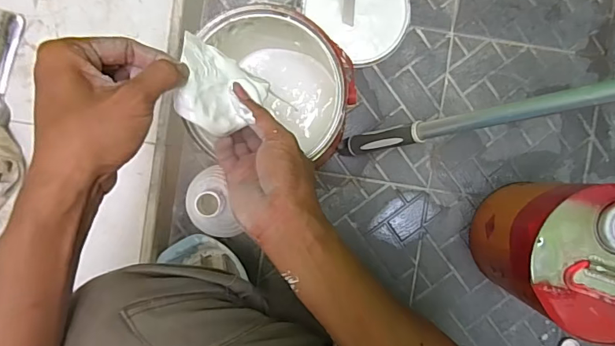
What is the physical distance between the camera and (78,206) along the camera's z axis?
295mm

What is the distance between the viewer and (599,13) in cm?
65.5

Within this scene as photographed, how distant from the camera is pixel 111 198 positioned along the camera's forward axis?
620 millimetres

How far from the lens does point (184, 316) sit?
0.33 m

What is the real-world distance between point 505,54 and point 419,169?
0.23 meters

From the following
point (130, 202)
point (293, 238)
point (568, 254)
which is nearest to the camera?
point (293, 238)

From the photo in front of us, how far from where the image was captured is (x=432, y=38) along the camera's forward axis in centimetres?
67.7

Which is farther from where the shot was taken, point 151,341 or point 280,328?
point 280,328

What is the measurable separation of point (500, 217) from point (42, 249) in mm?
504

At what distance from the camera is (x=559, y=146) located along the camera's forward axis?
659mm

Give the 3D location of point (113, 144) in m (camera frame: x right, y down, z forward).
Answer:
(-0.124, -0.017, 0.300)

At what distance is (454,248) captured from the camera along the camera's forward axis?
671 mm

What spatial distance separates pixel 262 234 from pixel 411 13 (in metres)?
0.48

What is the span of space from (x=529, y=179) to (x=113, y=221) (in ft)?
2.06

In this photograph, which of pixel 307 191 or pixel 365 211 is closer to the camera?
pixel 307 191

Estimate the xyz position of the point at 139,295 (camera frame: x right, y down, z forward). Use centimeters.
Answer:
(-12.2, 9.0, 32.9)

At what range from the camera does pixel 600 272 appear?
43.4 cm

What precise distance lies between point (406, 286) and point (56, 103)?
54.6 centimetres

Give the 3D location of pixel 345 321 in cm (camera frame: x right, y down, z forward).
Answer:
(3.2, 12.3, 35.1)

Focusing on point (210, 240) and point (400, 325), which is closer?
point (400, 325)

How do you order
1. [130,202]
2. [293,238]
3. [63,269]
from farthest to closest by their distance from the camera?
[130,202] → [293,238] → [63,269]

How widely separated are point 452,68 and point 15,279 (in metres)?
0.61

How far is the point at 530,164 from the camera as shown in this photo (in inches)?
26.25
